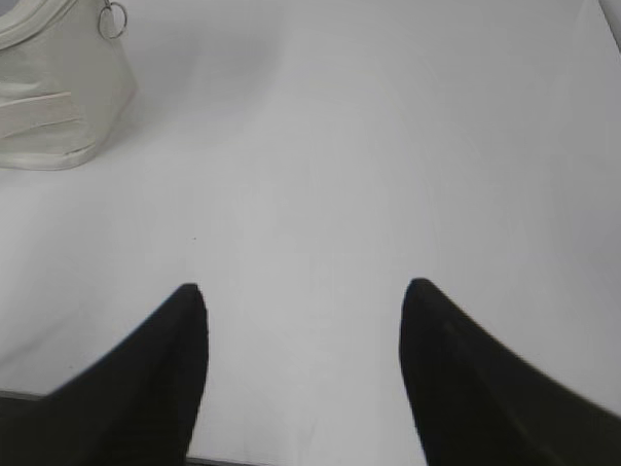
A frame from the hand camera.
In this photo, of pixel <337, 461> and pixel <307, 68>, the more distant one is pixel <307, 68>.
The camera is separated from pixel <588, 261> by 393 mm.
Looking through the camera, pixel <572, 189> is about 430 mm away.
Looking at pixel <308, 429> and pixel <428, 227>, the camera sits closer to pixel <308, 429>.
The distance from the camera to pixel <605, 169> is 443 mm.
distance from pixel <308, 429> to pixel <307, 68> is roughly 348 mm
